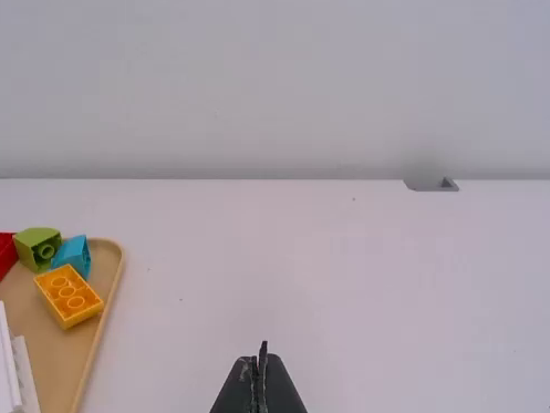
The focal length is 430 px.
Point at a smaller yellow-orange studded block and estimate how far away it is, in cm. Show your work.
Position in the image: (70, 293)
Edge pixels: (48, 306), (88, 283)
Size in the image = √((88 − 48)² + (306 − 283)²) = 46 px
Actual size ≈ 3.5 cm
Depth = focal length × actual size ÷ size in the image = 430 × 3.5 ÷ 46 = 32.7 cm
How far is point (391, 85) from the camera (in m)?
0.530
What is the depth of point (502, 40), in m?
0.505
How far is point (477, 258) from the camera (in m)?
0.430
